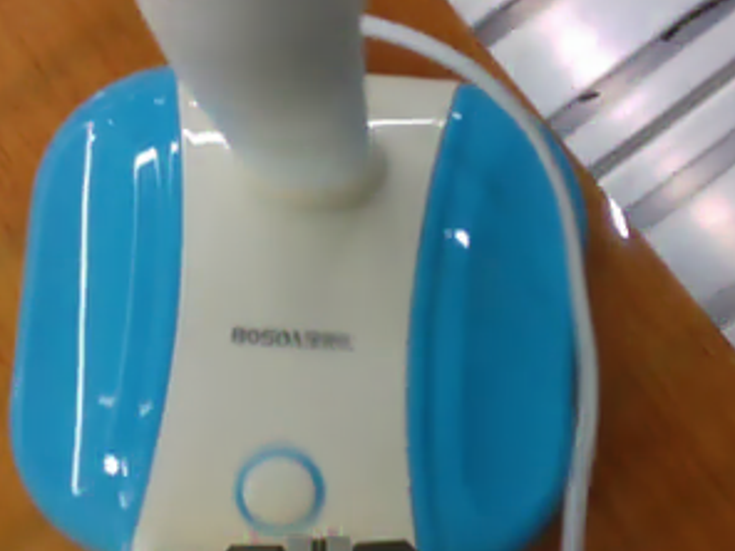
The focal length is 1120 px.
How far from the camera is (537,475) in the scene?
1.108ft

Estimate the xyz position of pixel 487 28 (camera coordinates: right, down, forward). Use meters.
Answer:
(0.040, -0.082, 0.371)

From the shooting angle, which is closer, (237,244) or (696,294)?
(237,244)

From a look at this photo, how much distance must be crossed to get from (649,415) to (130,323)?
0.165 metres

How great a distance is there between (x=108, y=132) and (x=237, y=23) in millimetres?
174

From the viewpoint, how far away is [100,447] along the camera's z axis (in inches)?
13.08

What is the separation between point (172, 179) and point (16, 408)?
8.4 cm

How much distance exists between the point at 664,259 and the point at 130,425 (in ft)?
0.579

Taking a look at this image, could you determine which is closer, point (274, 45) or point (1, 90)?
point (274, 45)

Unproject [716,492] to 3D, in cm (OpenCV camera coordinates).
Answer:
(10.9, 6.8, 35.8)

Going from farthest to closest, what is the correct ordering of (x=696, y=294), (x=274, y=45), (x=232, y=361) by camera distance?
(x=696, y=294) > (x=232, y=361) > (x=274, y=45)

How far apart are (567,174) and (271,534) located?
14.0cm

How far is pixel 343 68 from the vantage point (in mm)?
212

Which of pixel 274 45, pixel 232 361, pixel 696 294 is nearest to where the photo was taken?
pixel 274 45

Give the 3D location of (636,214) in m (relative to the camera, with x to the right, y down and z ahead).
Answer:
(0.087, -0.020, 0.366)

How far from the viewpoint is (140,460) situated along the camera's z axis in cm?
33.1

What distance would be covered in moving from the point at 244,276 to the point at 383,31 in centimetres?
8.9

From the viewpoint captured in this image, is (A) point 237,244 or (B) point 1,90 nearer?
(A) point 237,244

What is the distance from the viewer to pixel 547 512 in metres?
0.340

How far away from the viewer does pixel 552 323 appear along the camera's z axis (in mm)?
339

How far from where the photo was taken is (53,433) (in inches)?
13.20

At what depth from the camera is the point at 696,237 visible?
1.199 feet

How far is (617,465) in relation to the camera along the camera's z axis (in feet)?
1.177
